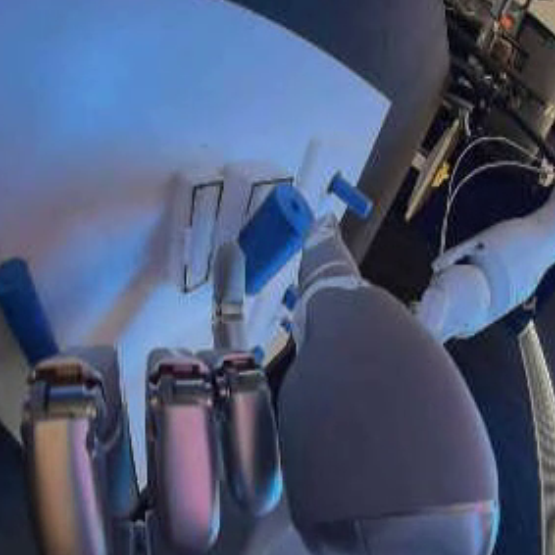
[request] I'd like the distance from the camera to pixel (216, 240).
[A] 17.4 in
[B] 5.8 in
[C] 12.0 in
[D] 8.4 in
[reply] B
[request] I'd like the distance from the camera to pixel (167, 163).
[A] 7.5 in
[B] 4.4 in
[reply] B
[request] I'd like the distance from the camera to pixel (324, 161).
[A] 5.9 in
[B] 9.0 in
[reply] B
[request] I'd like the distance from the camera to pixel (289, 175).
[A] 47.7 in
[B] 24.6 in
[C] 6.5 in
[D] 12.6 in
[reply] C
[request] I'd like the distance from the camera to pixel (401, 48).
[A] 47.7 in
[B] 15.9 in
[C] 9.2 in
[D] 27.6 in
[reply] C
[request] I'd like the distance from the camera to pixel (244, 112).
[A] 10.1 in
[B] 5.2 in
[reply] B
